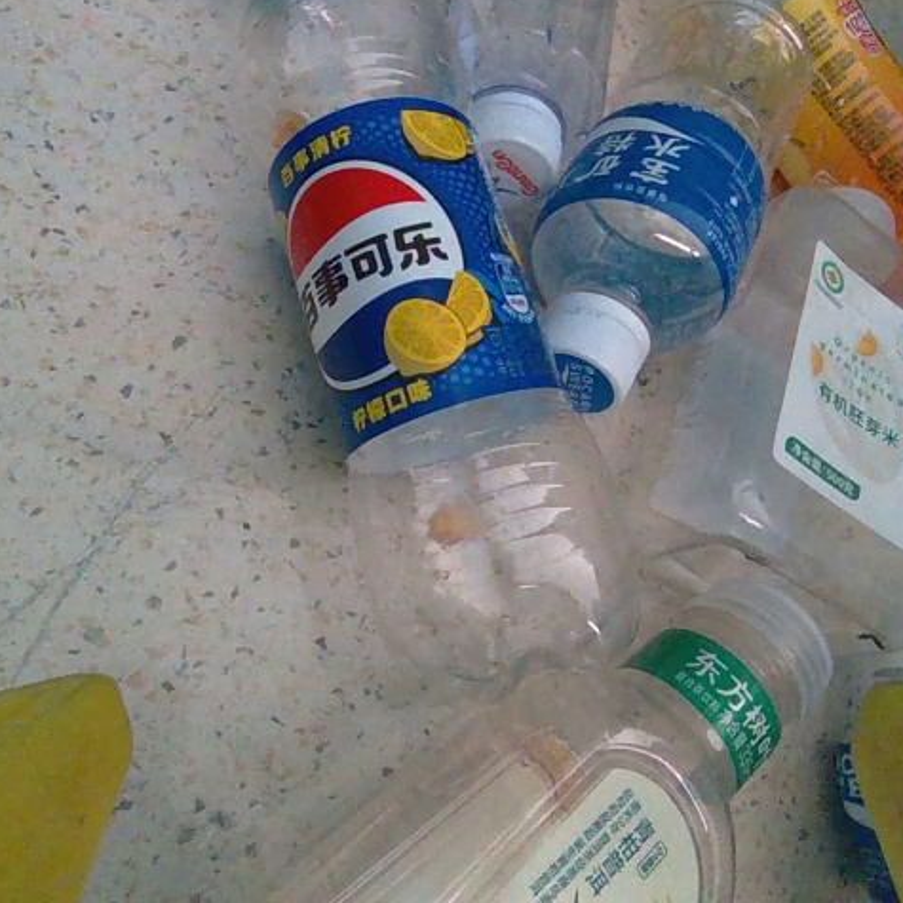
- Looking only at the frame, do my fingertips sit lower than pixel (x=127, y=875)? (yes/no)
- no
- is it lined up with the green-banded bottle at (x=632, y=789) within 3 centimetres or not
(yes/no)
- no
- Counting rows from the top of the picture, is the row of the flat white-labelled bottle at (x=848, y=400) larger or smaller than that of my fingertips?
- smaller
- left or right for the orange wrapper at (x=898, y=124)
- right
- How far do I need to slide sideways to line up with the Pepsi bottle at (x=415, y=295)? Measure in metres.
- 0.017 metres to the left
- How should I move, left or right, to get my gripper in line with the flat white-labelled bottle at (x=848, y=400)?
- right
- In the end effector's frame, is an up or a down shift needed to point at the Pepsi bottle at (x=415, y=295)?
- up
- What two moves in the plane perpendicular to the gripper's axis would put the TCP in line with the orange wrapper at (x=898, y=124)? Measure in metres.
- 0.154 metres to the right, 0.055 metres up
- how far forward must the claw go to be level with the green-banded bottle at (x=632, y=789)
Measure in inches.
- 1.3 inches
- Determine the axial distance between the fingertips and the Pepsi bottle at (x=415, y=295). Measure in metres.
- 0.093 metres
